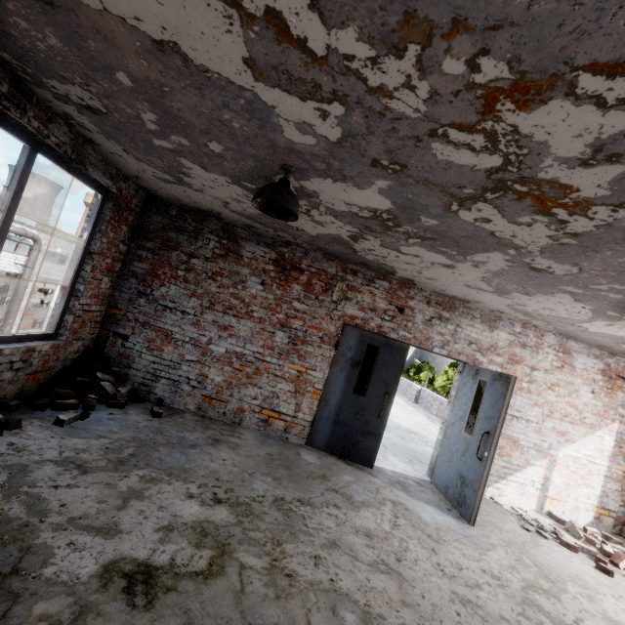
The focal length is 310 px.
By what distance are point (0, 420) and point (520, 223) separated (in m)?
4.99

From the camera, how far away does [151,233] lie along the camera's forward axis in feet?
17.0

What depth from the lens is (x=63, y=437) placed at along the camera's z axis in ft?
11.1

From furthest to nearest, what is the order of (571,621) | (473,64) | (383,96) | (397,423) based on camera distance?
(397,423) → (571,621) → (383,96) → (473,64)

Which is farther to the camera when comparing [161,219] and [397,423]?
[397,423]

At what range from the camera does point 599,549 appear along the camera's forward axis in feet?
16.2

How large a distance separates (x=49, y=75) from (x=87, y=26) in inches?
41.0

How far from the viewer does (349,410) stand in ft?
17.4

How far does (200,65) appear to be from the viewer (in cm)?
182

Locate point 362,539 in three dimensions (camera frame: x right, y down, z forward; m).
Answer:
(0.53, 2.38, 3.27)

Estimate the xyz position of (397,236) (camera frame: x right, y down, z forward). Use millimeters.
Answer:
(953, -844, 3486)

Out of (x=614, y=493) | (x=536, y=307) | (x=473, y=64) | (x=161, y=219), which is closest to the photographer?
(x=473, y=64)

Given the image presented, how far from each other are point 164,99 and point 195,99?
31cm

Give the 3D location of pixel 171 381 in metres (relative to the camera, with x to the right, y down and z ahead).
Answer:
(-2.33, 1.14, 5.16)

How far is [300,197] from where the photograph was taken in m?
3.27

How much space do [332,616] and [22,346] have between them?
4.22 m

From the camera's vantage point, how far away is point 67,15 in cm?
176

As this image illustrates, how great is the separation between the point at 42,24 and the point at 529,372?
7.38m

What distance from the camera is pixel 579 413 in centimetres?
580

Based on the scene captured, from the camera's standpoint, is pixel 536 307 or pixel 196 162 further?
pixel 536 307

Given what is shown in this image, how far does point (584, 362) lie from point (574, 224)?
16.8 feet

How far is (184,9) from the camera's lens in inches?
58.5

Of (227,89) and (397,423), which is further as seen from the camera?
(397,423)
